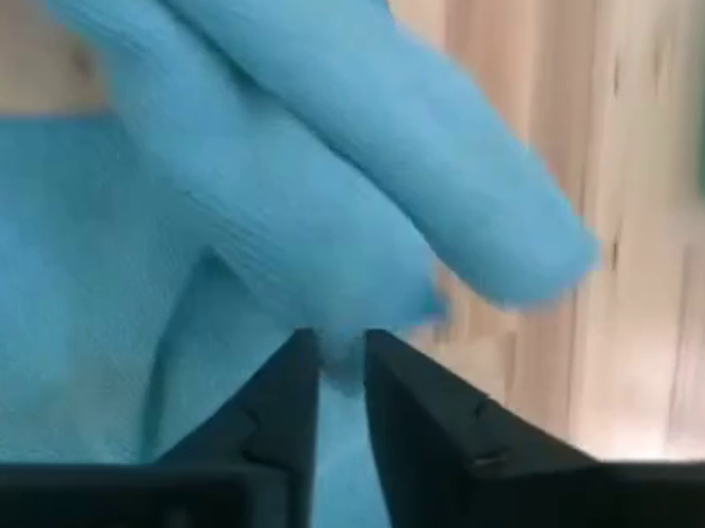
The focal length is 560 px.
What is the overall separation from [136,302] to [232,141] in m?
0.058

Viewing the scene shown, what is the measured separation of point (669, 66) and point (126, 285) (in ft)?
0.832

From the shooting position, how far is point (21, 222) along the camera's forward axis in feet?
0.439

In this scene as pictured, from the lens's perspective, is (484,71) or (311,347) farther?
(484,71)

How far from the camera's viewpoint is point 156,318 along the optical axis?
154mm

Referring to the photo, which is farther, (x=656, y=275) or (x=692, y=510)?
(x=656, y=275)

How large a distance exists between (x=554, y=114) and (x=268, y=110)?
0.148 metres

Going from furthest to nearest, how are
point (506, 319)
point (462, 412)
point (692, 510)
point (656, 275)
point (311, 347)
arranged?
1. point (656, 275)
2. point (506, 319)
3. point (311, 347)
4. point (462, 412)
5. point (692, 510)

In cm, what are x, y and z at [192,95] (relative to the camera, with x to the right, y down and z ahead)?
(-3.6, -3.8, 12.1)

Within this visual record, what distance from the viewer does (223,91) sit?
0.123 m

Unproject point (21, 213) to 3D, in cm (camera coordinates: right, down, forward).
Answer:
(-8.5, -1.3, 13.3)

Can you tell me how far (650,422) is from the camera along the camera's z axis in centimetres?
30.0

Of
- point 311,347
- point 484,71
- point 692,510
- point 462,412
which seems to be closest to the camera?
point 692,510

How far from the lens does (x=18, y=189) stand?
0.435 feet

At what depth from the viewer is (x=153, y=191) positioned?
149 mm

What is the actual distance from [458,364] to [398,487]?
0.475 feet

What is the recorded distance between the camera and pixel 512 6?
0.213 metres

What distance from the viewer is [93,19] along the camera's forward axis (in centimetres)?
11.5

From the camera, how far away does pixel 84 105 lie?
0.463 feet

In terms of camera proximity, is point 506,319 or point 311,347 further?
point 506,319

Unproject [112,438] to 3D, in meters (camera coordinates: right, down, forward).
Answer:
(-0.068, 0.050, 0.152)

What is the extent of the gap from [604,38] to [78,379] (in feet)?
0.781

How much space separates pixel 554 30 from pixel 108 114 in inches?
6.85
